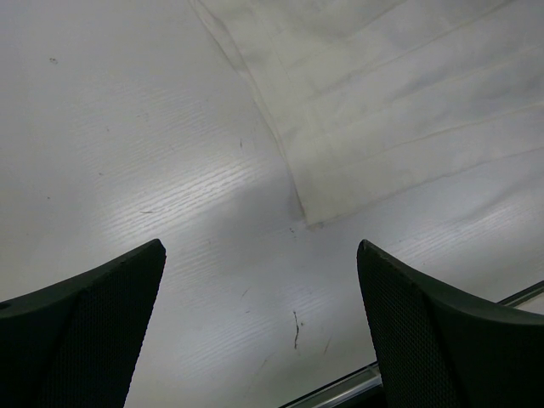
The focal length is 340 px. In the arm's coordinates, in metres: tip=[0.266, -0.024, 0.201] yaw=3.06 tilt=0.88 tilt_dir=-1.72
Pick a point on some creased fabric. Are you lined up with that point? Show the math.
Creased fabric: pixel (384, 97)
Spot straight below the gripper: (251, 222)
Error right in the picture ~ 0.137 m
Error up in the picture ~ 0.129 m
Picture right, in the arm's axes = (cos(yaw), sin(yaw)) = (cos(3.06), sin(3.06)) = (-0.997, 0.082)
Picture up, in the arm's axes = (-sin(yaw), cos(yaw)) = (-0.082, -0.997)
Move = error right * picture right + error up * picture up = 0.137 * (-0.997, 0.082) + 0.129 * (-0.082, -0.997) = (-0.147, -0.117) m
New position = tip + move = (0.266, -0.024) + (-0.147, -0.117) = (0.119, -0.141) m
Distance to move = sqrt((-0.147)**2 + (-0.117)**2) = 0.188 m
Lined up (within 0.02 m)? 0.188 >= 0.02, so no
